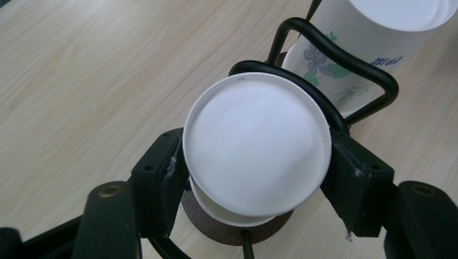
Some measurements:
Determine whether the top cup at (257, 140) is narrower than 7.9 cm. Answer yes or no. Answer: Yes
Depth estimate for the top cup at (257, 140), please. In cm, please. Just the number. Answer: 8.0
